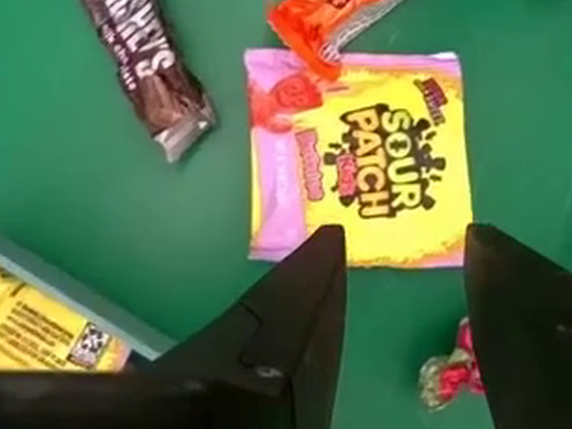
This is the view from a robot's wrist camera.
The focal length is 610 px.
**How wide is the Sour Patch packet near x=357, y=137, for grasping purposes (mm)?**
around 75 mm

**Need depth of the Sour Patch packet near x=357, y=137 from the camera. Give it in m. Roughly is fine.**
around 0.21 m

